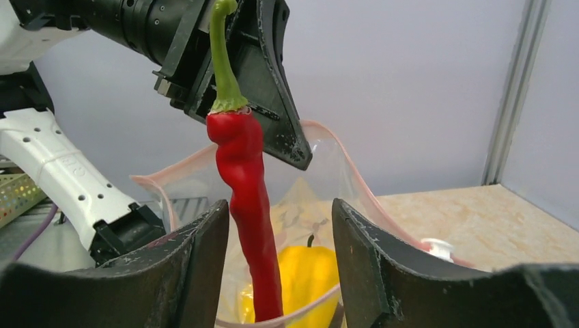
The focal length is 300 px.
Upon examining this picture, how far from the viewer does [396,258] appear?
0.08 meters

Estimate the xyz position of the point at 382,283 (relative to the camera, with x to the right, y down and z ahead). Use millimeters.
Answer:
(24, 30, 75)

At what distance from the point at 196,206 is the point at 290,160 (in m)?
0.54

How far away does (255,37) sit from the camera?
0.603 feet

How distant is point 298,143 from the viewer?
18.8 centimetres

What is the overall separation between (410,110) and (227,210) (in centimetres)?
63.7

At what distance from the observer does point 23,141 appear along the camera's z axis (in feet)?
1.16

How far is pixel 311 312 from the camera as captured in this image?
270mm

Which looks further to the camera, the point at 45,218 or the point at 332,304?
the point at 45,218

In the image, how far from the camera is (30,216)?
655 mm

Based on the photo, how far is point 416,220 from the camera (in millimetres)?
592

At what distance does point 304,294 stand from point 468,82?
631 millimetres

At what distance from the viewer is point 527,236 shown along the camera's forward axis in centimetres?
53.5

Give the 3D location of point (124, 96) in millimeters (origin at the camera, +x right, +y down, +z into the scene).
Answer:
(-339, -143, 601)

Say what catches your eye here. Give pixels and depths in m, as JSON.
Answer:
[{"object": "red chili", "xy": [247, 198], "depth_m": 0.133}]

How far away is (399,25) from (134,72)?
54.3cm

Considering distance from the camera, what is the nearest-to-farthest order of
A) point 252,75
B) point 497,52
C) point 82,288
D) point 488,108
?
point 82,288
point 252,75
point 497,52
point 488,108

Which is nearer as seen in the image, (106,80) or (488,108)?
(106,80)
